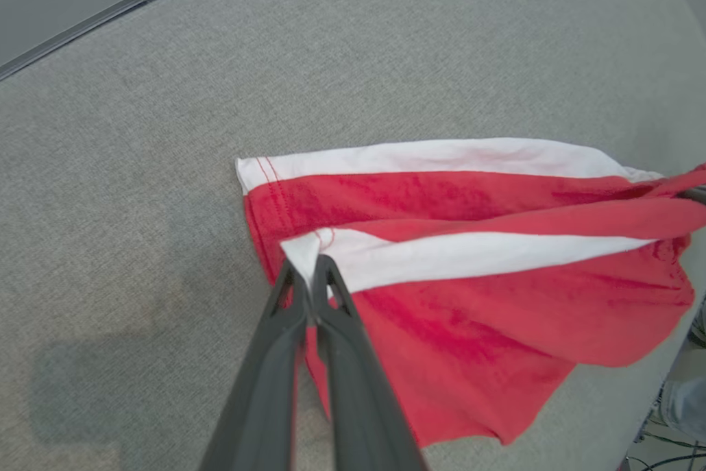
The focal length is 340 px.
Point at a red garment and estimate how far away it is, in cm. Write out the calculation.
Location: (432, 206)
Opposite edges: (484, 140), (494, 436)
Apparent span = sqrt((494 - 484)^2 + (436 - 140)^2) = 296 px
Real span: about 18.2 cm
Depth = focal length * real span / apparent span = 340 * 18.2 / 296 = 20.9 cm
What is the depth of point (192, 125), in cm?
18.1
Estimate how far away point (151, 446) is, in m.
0.151
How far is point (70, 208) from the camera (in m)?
0.156
